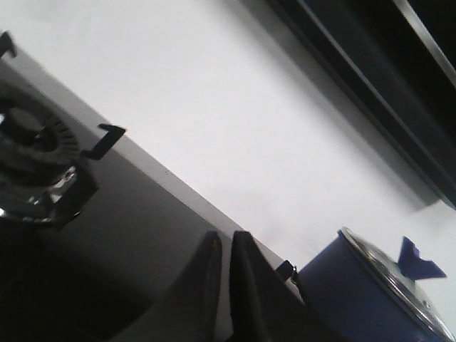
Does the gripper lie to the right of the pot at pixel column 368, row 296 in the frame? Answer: no
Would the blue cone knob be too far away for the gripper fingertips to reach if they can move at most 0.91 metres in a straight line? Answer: no
